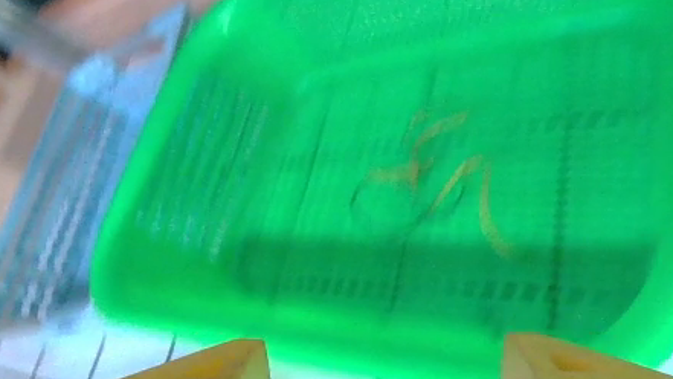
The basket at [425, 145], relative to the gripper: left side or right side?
Right

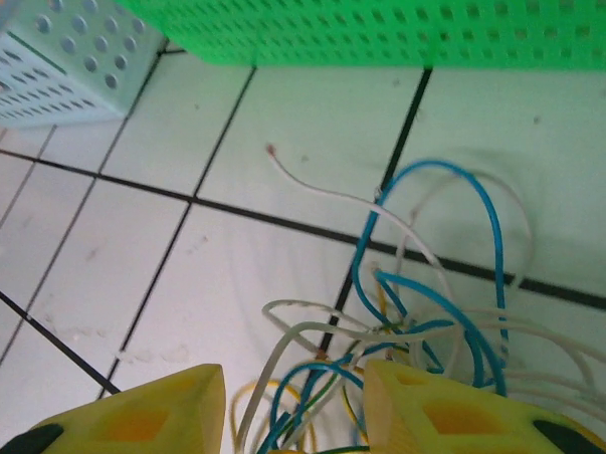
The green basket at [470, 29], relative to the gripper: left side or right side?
Right

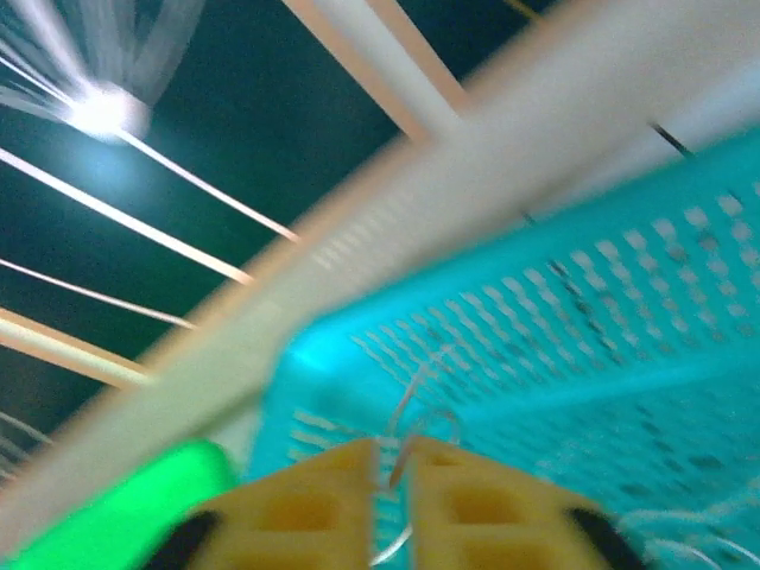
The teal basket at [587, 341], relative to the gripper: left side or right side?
Right

